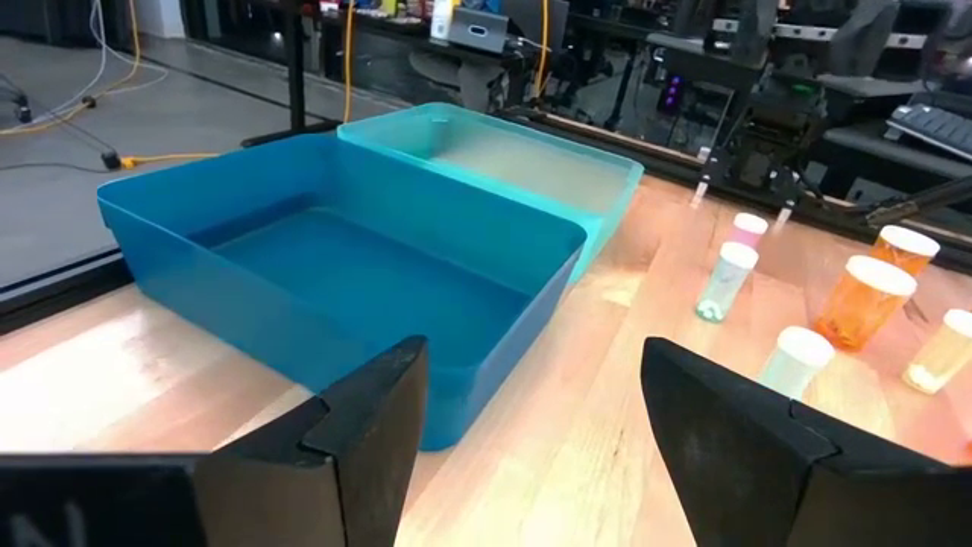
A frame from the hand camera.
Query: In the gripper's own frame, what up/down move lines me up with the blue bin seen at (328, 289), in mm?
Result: Down: 72 mm
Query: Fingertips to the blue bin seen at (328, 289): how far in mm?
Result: About 274 mm
